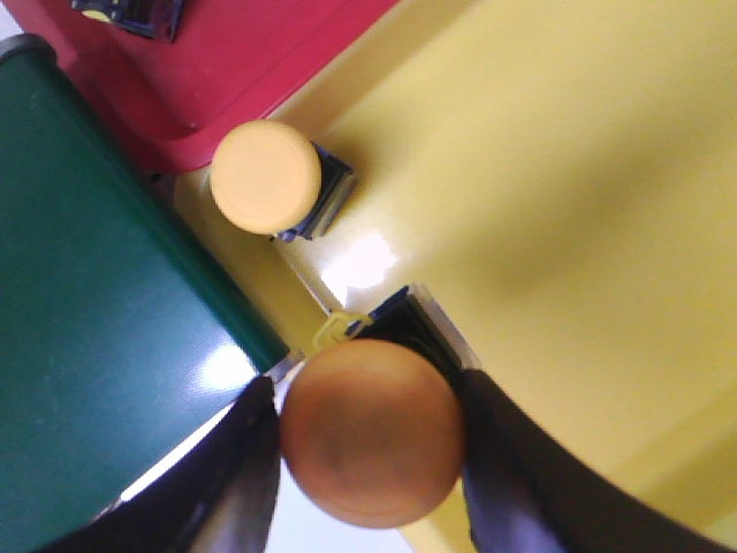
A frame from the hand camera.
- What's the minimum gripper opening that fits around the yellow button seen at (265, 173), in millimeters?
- 38 mm
